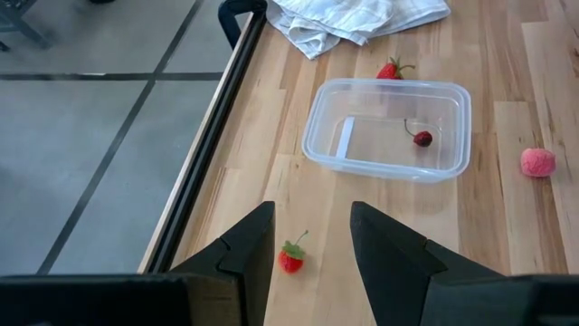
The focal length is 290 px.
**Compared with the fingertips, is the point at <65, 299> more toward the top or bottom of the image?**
bottom

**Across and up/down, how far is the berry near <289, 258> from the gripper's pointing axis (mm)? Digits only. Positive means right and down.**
(-13, 146)

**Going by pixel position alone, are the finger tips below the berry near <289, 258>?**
no

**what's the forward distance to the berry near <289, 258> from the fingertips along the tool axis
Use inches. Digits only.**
7

